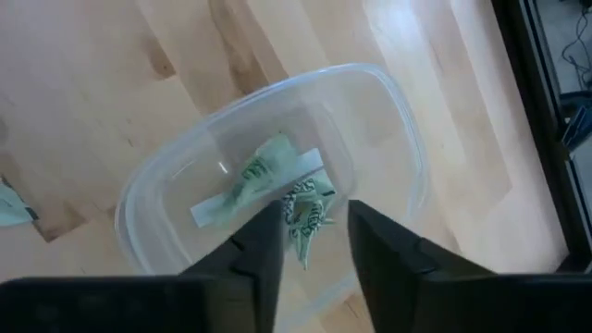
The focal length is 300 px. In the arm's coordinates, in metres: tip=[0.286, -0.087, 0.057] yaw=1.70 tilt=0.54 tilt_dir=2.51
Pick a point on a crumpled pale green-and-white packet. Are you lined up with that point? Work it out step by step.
Crumpled pale green-and-white packet: pixel (307, 215)
Spot straight below the gripper: (265, 199)
Gap right in the image: about 0.019 m
Gap up in the image: about -0.008 m
Image right, in the arm's axes = (cos(yaw), sin(yaw)) = (cos(1.70), sin(1.70)) = (-0.129, 0.992)
Image up, in the arm's axes = (-sin(yaw), cos(yaw)) = (-0.992, -0.129)
Move = gap right * image right + gap up * image up = 0.019 * (-0.129, 0.992) + (-0.008) * (-0.992, -0.129) = (0.005, 0.020) m
Goal = tip + move = (0.286, -0.087) + (0.005, 0.020) = (0.291, -0.067) m
Length of the move = sqrt(0.005^2 + 0.020^2) = 0.021 m
Lined up (within 0.02 m)? 0.021 >= 0.02, so no
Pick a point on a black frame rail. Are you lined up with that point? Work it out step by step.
Black frame rail: pixel (546, 102)
Spot straight below the gripper: (265, 199)
Gap right in the image: about 0.262 m
Gap up in the image: about 0.081 m
Image right, in the arm's axes = (cos(yaw), sin(yaw)) = (cos(1.70), sin(1.70)) = (-0.129, 0.992)
Image up, in the arm's axes = (-sin(yaw), cos(yaw)) = (-0.992, -0.129)
Move = gap right * image right + gap up * image up = 0.262 * (-0.129, 0.992) + 0.081 * (-0.992, -0.129) = (-0.114, 0.249) m
Goal = tip + move = (0.286, -0.087) + (-0.114, 0.249) = (0.172, 0.162) m
Length of the move = sqrt((-0.114)^2 + 0.249^2) = 0.274 m
Lined up (within 0.02 m)? 0.274 >= 0.02, so no
